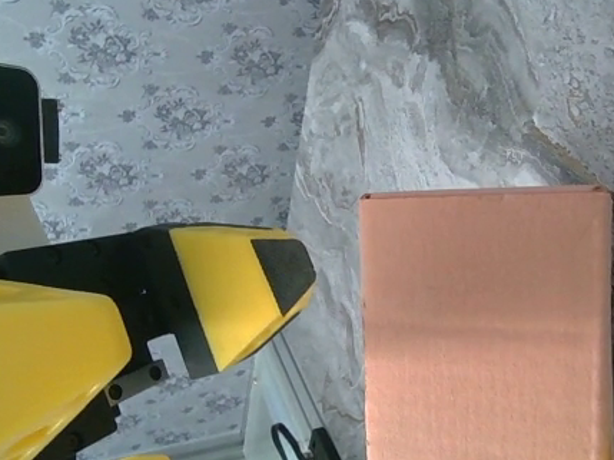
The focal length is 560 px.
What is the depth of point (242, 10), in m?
0.479
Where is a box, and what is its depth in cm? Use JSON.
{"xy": [488, 283], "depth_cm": 9.5}
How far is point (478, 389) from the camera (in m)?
0.097
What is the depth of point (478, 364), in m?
0.097
